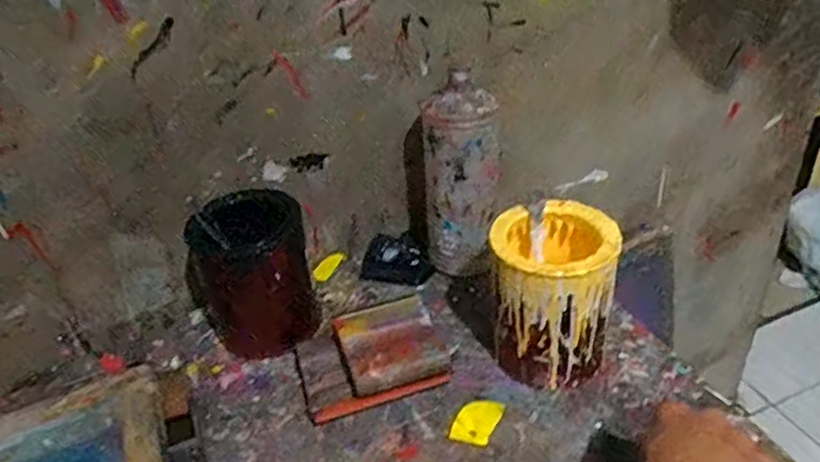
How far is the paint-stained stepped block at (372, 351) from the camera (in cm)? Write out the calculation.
Edges: (299, 380), (444, 332)
True span ≈ 14.4 cm
Span in the image = √((444 − 299)² + (380 − 332)²) = 153 px
Focal length ≈ 650 px
Distance from the camera = focal length × true span ÷ span in the image = 650 × 14.4 ÷ 153 = 61.2 cm
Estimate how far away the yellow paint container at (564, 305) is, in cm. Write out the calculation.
Edges: (555, 199), (555, 389)
True span ≈ 17.7 cm
Span in the image = 389 − 199 = 190 px
Distance from the camera = focal length × true span ÷ span in the image = 650 × 17.7 ÷ 190 = 60.6 cm
